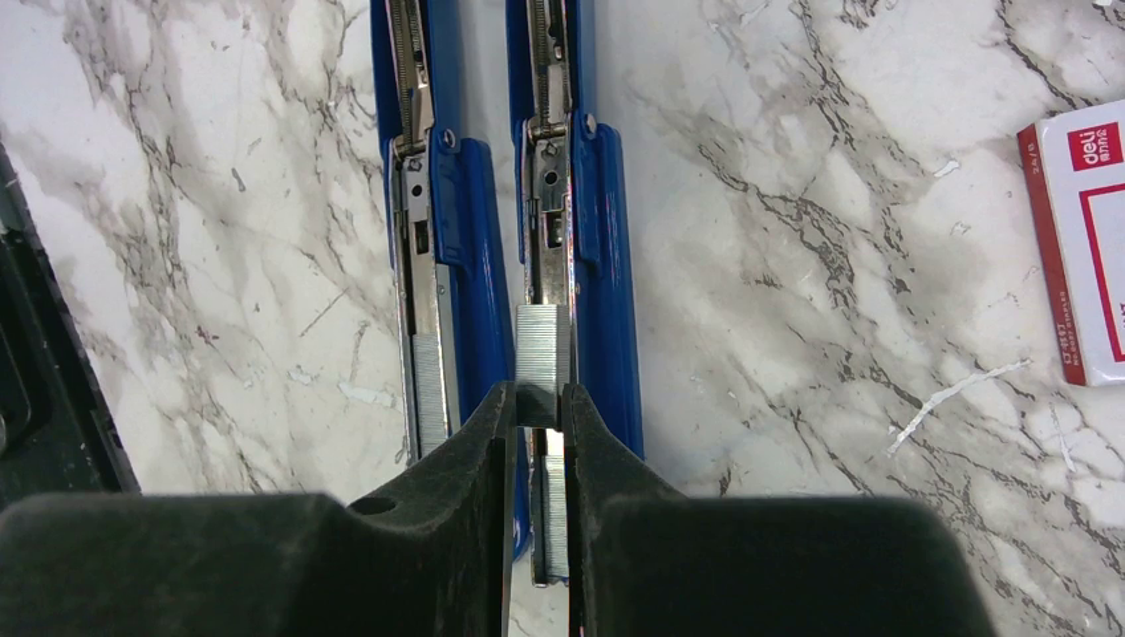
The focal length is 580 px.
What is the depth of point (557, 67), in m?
0.174
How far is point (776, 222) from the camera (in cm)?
17.5
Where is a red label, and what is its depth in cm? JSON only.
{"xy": [1095, 142], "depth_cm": 14.0}
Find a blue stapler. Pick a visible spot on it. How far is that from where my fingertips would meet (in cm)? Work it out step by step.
Where the fingertips would meet: pixel (545, 395), depth ≈ 14.9 cm
Blue stapler: pixel (443, 224), depth ≈ 18.6 cm
Forward = object depth − fingertip depth = 18.6 − 14.9 = 3.7 cm
Right of the fingertips ≈ -3.4 cm
Down from the fingertips ≈ -5.0 cm
Distance = √(forward² + right² + down²) = √(3.7² + (-3.4)² + (-5.0)²) = 7.1 cm
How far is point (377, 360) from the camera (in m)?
0.225
